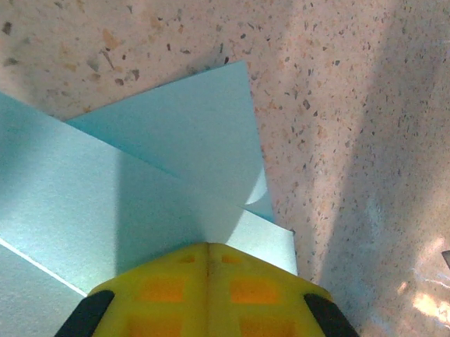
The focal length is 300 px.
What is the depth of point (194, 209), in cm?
8.9
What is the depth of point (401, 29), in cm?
16.8
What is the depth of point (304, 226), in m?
0.13
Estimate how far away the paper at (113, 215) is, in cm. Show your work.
True span ≈ 3.3 cm
Edge pixels: (79, 288), (139, 160)
Span in the image = √((139 - 79)² + (288 - 160)²) = 141 px
Depth = focal length × true span / span in the image = 300 × 3.3 / 141 = 7.0 cm
